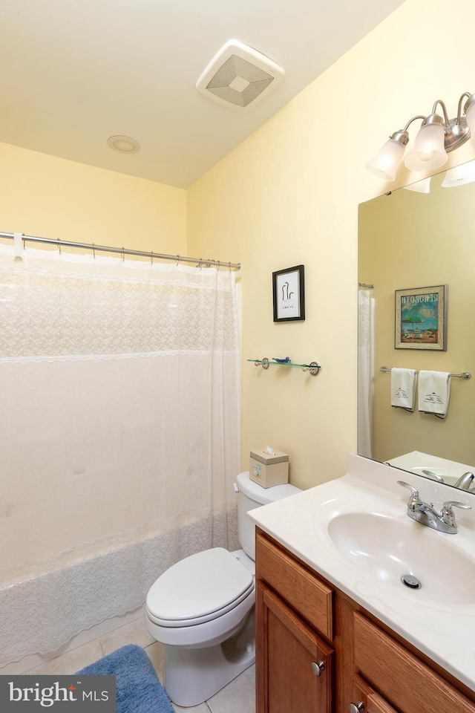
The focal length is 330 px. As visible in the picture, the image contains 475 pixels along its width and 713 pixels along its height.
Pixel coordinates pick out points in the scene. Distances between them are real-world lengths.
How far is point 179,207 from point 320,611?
103 inches

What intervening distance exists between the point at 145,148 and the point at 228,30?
0.93 m

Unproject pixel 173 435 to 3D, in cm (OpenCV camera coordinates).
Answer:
(-35, 44, 181)

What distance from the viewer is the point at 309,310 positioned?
154 centimetres

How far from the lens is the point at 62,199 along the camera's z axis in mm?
2129

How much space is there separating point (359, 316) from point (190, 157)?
1.58 metres

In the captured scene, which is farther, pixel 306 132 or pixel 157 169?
pixel 157 169

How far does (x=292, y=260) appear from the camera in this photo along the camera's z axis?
162cm

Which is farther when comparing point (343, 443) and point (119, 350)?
point (119, 350)

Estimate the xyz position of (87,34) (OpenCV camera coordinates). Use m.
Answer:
(-0.58, -1.25, 1.27)

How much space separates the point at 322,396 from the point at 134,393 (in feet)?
3.09

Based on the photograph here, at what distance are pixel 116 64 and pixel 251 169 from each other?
78 cm

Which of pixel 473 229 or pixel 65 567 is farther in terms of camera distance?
pixel 65 567

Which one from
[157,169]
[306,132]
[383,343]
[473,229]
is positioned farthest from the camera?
[157,169]

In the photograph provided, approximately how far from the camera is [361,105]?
1285mm

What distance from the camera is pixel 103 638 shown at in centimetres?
162

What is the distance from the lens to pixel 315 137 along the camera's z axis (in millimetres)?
1483

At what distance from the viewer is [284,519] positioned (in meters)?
1.03

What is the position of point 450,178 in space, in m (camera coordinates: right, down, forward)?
(0.68, -0.57, 1.05)

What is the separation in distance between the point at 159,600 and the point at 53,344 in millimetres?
1152

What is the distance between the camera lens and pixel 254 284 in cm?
188

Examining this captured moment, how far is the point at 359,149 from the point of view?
4.26 ft

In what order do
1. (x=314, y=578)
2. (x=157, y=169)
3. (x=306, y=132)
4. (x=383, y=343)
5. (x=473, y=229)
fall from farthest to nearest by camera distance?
(x=157, y=169) > (x=306, y=132) > (x=383, y=343) > (x=473, y=229) > (x=314, y=578)
